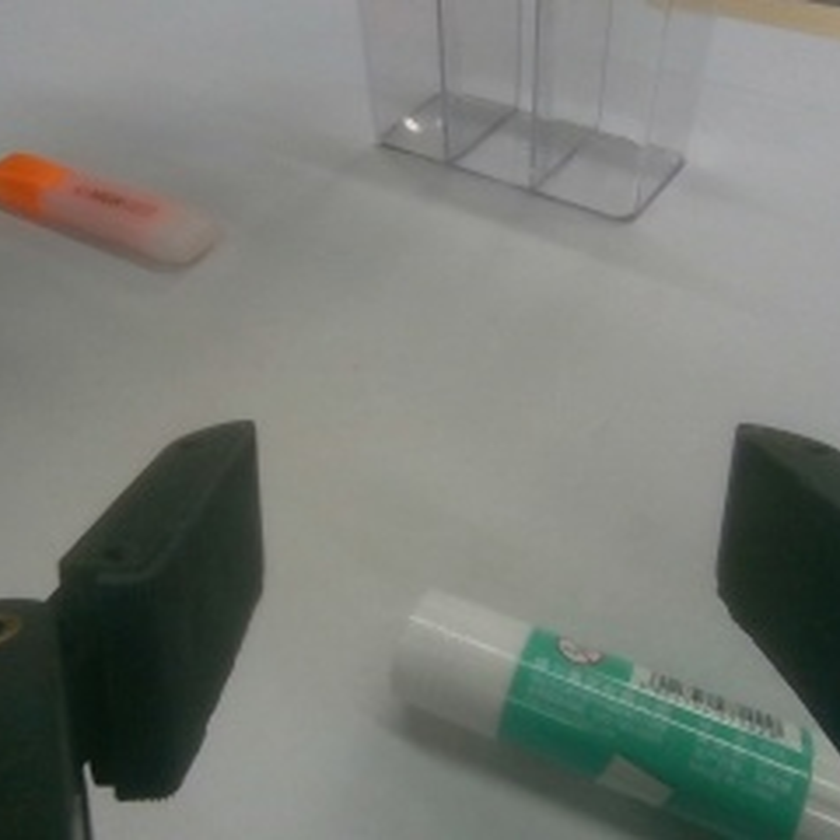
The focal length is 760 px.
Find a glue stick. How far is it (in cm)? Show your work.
Pixel: (673, 743)
Edges: (622, 793), (666, 678)
Span in the image = sqrt((666 - 622)^2 + (793 - 678)^2) = 123 px
Physical span: about 2.3 cm
Depth = focal length * physical span / span in the image = 760 * 2.3 / 123 = 14.2 cm
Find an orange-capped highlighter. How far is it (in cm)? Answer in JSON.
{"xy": [85, 204], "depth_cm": 30.7}
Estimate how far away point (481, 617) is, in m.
0.165
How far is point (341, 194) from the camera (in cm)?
32.1
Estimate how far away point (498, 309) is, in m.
0.267
